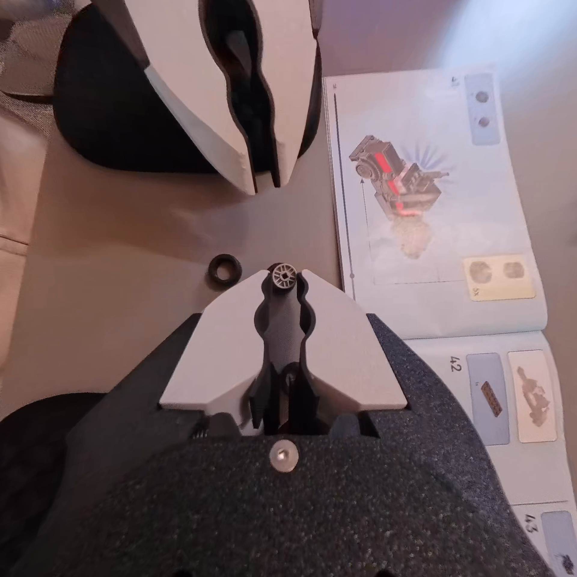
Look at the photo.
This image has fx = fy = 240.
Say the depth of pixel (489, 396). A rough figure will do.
Its depth is about 0.15 m.
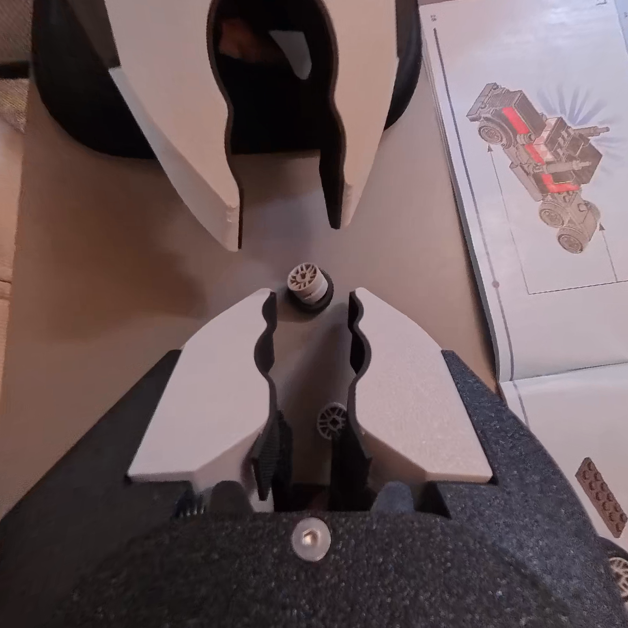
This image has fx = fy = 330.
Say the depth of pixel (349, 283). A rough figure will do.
Its depth is about 0.15 m.
